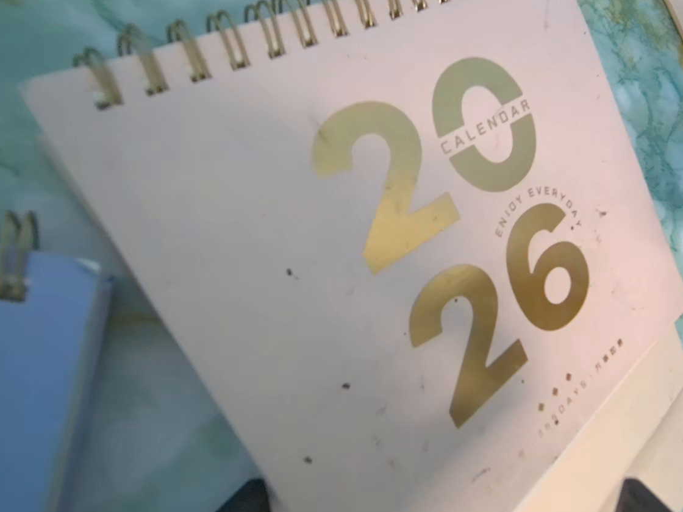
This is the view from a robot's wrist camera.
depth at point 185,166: 10 cm
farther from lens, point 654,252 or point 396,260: Point 654,252
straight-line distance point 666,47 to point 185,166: 21 cm
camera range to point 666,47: 16 cm
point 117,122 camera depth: 9 cm
